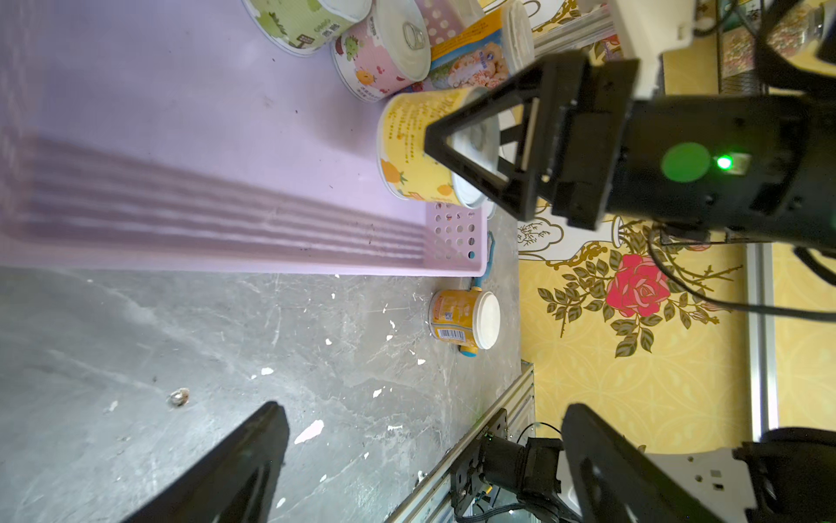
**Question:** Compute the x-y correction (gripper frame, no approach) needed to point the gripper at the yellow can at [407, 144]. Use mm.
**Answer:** Left by 8 mm, then up by 61 mm

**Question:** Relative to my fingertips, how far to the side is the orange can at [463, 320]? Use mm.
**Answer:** Right by 54 mm

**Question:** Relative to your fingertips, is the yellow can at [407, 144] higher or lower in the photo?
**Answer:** Higher

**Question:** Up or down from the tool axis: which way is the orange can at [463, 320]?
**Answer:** Down

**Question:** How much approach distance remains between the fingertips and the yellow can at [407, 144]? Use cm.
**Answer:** 14.3 cm

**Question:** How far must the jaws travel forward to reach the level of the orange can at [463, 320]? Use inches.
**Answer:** 8.6 in

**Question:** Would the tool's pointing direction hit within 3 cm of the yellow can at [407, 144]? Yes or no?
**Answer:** No

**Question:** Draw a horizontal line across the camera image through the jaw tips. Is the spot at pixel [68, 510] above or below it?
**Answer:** Below

